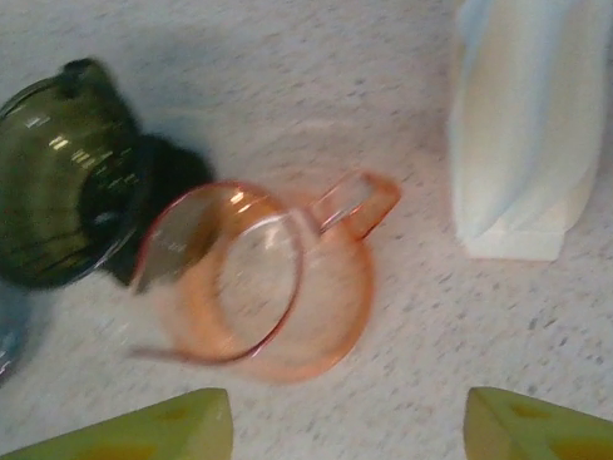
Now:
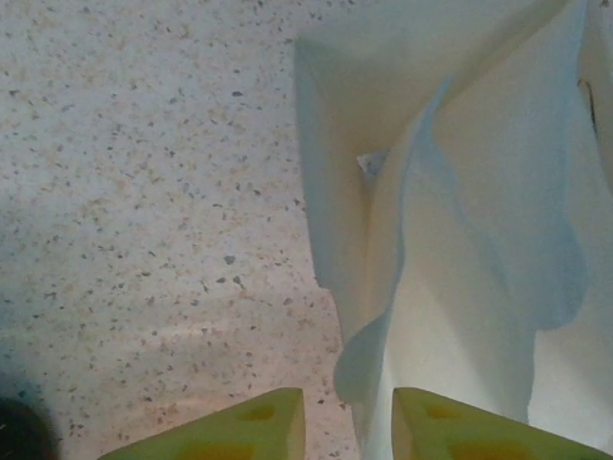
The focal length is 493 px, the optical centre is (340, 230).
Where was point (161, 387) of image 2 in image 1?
[295, 159]
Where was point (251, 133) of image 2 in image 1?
[391, 2]
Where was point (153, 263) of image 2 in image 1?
[305, 79]
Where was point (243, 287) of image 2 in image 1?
[365, 100]
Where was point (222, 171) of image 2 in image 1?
[366, 24]
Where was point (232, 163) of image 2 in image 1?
[374, 20]
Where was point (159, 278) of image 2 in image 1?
[308, 89]
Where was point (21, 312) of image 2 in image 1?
[208, 101]
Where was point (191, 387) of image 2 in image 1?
[316, 161]
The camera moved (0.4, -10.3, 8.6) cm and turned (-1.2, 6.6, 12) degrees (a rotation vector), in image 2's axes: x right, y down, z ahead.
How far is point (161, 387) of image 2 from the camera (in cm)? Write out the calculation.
In image 1: (295, 159)
Lens distortion: small
Corrected for the turn = (295, 159) rotated by (1.2, -6.6, -12) degrees = (222, 164)
Disparity in y = 164 - 387 = -223 px
Pixels from centre = 164 - 230 = -66 px
Depth = (focal length · move down - pixels from centre · move ahead) / disparity = (493 · (-10.3) - (-66) · 8.6) / (-223) = (-5077.9 - (-567.6)) / (-223) = -4510.3 / (-223) = 20.2 cm
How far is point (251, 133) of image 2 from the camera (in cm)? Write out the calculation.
In image 1: (391, 2)
Lens distortion: small
Corrected for the turn = (391, 2) rotated by (1.2, -6.6, -12) degrees = (285, -10)
Disparity in y = -10 - 133 = -143 px
Pixels from centre = -10 - 230 = -240 px
Depth = (focal length · move down - pixels from centre · move ahead) / disparity = (493 · (-10.3) - (-240) · 8.6) / (-143) = (-5077.9 - (-2064)) / (-143) = -3013.9 / (-143) = 21.1 cm
